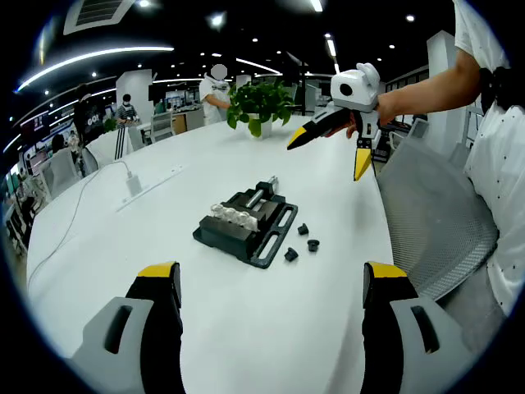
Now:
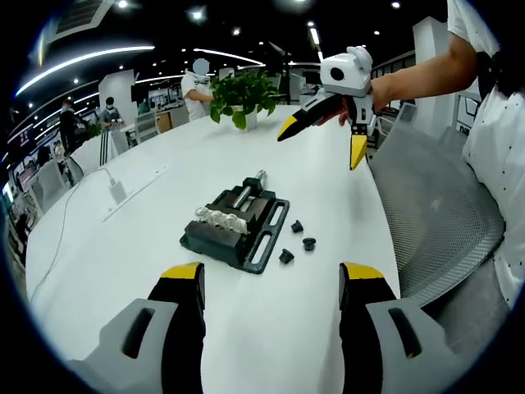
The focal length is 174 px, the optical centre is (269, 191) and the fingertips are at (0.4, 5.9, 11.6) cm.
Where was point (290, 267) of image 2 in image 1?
[294, 264]
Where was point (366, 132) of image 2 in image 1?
[370, 146]
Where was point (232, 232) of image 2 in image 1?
[243, 229]
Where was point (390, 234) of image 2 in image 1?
[390, 242]
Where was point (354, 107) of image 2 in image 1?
[361, 122]
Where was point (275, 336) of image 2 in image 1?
[275, 327]
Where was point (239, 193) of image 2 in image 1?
[252, 195]
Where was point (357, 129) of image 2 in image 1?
[362, 143]
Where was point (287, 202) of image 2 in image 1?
[296, 207]
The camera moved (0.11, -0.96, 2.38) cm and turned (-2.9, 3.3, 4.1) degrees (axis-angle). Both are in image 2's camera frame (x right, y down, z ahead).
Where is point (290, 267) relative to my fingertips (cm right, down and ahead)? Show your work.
Match in image 1: (294, 264)
Lens distortion: small
With the camera's turn undone = (294, 264) rotated by (2.9, -3.3, -4.1) degrees = (288, 252)
Shift in y = 252 - 267 = -15 px
Pixels from centre = 252 - 191 = 61 px
Depth = (focal length · move down - pixels from centre · move ahead) / shift = (174 · (-0.96) - 61 · 2.38) / (-15) = (-167.04 - 145.18) / (-15) = -312.22 / (-15) = 20.8 cm
Right of the camera ≈ 2.8 cm
Down from the camera ≈ 9.7 cm
From the fingertips = (right, down, depth) - fingertips = (2.8, 9.7, 20.8) - (0.4, 5.9, 11.6) = (2.4, 3.8, 9.2) cm
Between the fingers? no
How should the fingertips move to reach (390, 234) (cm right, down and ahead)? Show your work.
Match in image 1: (390, 242)
Lens distortion: too large to triangulate
Depth ≈ 25.3 cm
Right of the camera ≈ 22.2 cm
Down from the camera ≈ 7.7 cm
From the fingertips = (right, down, depth) - fingertips = (22.2, 7.7, 25.3) - (0.4, 5.9, 11.6) = (21.8, 1.8, 13.7) cm
Between the fingers? no
